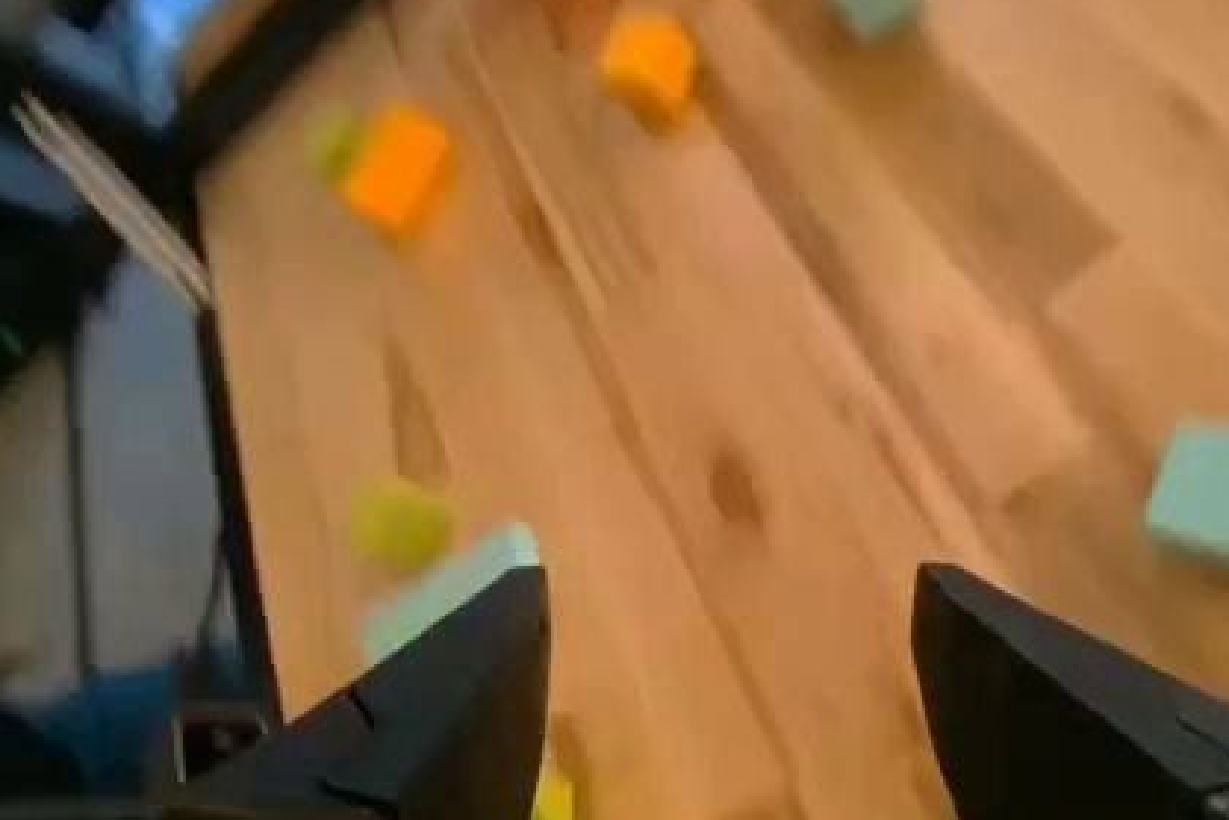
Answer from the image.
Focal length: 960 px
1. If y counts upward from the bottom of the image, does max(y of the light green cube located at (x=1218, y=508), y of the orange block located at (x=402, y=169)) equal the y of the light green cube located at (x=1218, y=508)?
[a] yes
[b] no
b
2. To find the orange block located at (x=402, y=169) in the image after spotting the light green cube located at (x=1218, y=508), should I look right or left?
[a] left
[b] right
a
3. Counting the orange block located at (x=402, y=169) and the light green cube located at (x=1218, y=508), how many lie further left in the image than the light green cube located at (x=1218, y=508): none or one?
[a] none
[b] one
b
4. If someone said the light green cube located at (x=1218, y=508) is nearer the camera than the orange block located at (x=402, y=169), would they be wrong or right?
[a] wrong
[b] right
b
